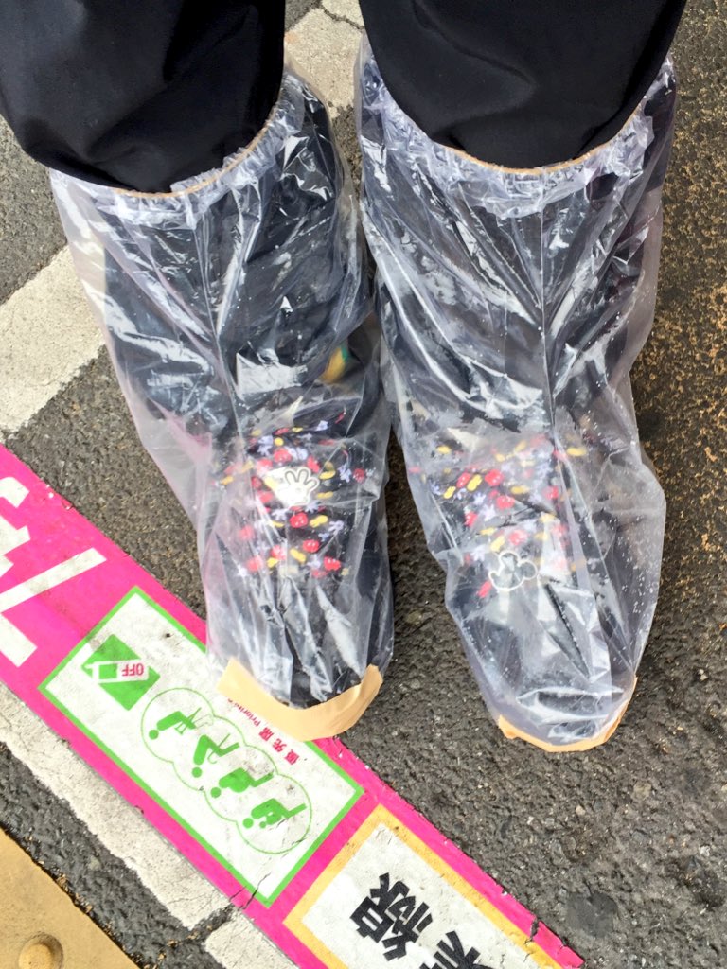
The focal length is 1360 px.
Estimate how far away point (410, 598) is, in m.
0.871
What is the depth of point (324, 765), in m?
0.842
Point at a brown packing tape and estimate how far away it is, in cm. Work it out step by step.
Position in the image: (296, 716)
Opposite edges: (217, 687), (364, 711)
Size in the image = sqrt((364 - 217)^2 + (711 - 687)^2) = 149 px
Actual size: about 8.9 cm
Depth = focal length * actual size / size in the image = 1360 * 8.9 / 149 = 81.2 cm
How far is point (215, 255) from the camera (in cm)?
73.7
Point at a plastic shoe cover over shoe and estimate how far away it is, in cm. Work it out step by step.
Position in the image: (527, 398)
Opposite edges: (367, 49), (571, 748)
Size in the image = sqrt((571 - 367)^2 + (748 - 49)^2) = 728 px
Actual size: about 41.6 cm
Depth = focal length * actual size / size in the image = 1360 * 41.6 / 728 = 77.7 cm
